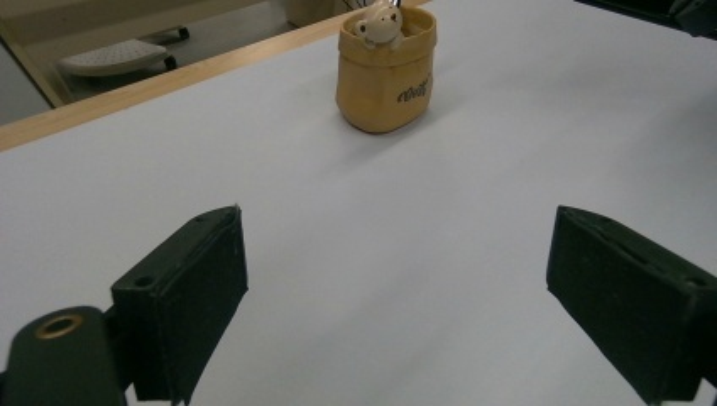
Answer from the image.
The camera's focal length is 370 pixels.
Estimate the distance from the camera to the spot at 164,383. A rough figure will do. Answer in a sentence.
Answer: I'd say 65 millimetres.
How far off is the spot at 447,92 from the spot at 398,54? A rough figure will do. Answer in a sentence.
Answer: My estimate is 108 millimetres.
The spot at 38,109 and the spot at 218,349: distance? A rough figure will do. Answer in a sentence.
Answer: That's roughly 1384 millimetres.
How much more distant from the viewpoint is the spot at 396,170 than the spot at 213,308? A rough figure will do. Tell me briefly.
Answer: 204 millimetres.
What distance separates the spot at 38,109 from the camera? A rough figure will do. Tell me briefly.
Answer: Maybe 1143 millimetres.
Can you tell how much farther the camera is from the spot at 447,92 than from the spot at 218,349? A rough figure will do. Tell me briefly.
Answer: by 166 millimetres
